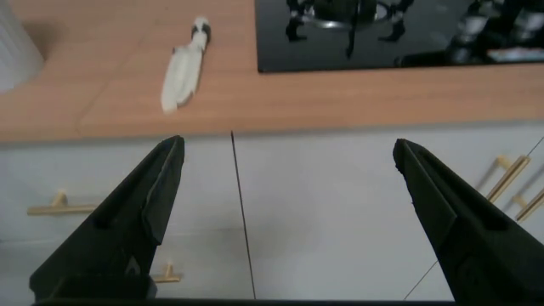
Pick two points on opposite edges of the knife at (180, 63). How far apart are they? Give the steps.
True size ≈ 3.7 cm
Endpoints: (169, 61), (200, 69)
Apparent size = √((200 − 169)² + (69 − 61)²) = 32 px
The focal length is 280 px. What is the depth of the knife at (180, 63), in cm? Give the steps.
Distance = focal length × true size / apparent size = 280 × 3.7 / 32 = 32.4 cm
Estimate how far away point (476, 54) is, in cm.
35.7
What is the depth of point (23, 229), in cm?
43.3
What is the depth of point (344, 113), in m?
0.276
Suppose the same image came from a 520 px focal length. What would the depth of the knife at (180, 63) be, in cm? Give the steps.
Distance = focal length × true size / apparent size = 520 × 3.7 / 32 = 60.1 cm
